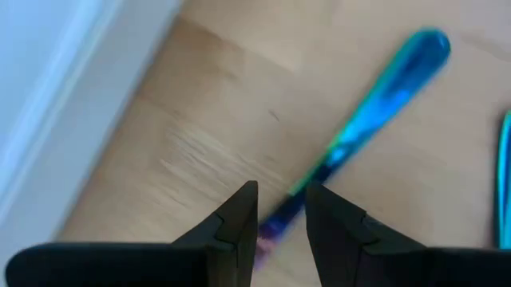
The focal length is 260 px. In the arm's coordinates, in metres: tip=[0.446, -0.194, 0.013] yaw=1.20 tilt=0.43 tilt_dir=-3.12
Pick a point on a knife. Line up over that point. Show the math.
Knife: at (375, 112)
Spot straight below the gripper: (284, 183)
Error right in the image ≈ 0.043 m
Error up in the image ≈ 0.034 m
Image right, in the arm's axes = (cos(yaw), sin(yaw)) = (cos(1.20), sin(1.20)) = (0.362, 0.932)
Image up, in the arm's axes = (-sin(yaw), cos(yaw)) = (-0.932, 0.362)
Move = error right × image right + error up × image up = 0.043 × (0.362, 0.932) + 0.034 × (-0.932, 0.362) = (-0.016, 0.052) m
New position = tip + move = (0.446, -0.194) + (-0.016, 0.052) = (0.430, -0.142) m
Distance to move = √((-0.016)² + 0.052²) = 0.054 m
Lined up before moving (within 0.02 m)? 0.054 ≥ 0.02, so no
